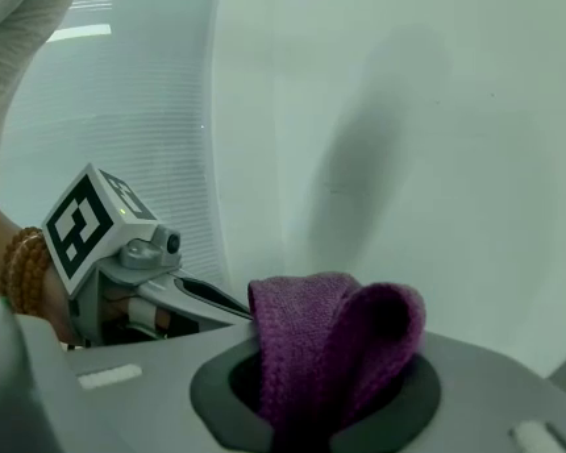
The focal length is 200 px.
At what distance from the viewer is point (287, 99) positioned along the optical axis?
714mm

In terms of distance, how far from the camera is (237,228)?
818 millimetres

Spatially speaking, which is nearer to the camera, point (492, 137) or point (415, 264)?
point (492, 137)

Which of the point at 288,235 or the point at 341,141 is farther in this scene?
the point at 288,235

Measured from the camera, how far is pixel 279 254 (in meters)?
0.88

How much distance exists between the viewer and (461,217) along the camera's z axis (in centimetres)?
28.8

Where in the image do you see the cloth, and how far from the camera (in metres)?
(334, 339), 0.076 metres

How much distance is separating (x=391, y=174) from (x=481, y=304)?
1.149 feet

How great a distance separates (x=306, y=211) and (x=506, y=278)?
1.997 feet

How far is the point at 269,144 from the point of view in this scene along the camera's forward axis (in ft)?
2.58

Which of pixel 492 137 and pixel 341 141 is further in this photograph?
pixel 341 141

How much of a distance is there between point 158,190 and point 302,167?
1.736 feet

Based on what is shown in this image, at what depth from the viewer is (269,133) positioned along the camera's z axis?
0.78 m

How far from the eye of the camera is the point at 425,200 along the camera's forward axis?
0.35 m

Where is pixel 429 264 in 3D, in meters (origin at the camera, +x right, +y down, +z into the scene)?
(0.313, 0.086, 0.356)

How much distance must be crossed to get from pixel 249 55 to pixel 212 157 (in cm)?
46.1

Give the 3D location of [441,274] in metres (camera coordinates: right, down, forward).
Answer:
(0.328, 0.107, 0.332)

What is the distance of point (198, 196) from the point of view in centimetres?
75.0
